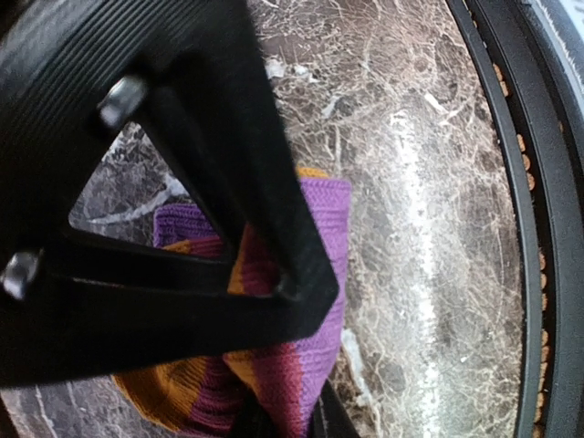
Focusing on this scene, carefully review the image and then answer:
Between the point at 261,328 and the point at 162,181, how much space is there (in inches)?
3.36

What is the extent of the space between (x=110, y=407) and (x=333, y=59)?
184 millimetres

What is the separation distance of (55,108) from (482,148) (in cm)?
13.1

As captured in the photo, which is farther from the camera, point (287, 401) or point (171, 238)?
point (171, 238)

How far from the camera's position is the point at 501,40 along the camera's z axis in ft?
0.361

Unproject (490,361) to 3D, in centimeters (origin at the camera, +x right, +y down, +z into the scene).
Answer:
(7.9, 5.4, 9.4)

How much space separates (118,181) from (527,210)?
17.4 centimetres

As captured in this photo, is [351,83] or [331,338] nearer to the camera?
[331,338]

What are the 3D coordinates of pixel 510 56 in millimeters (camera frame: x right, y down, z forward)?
(108, -78, 108)

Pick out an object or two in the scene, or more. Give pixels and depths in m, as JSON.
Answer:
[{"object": "purple sock", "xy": [335, 224], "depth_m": 0.074}]

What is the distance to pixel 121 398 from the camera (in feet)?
0.365

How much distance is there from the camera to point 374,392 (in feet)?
0.325

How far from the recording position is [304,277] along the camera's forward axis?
6.2 cm

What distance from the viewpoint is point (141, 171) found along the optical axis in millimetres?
124

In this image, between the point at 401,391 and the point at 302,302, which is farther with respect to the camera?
the point at 401,391

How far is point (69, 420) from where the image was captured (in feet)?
0.372

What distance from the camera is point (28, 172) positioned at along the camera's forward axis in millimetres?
27

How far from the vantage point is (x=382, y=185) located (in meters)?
0.109
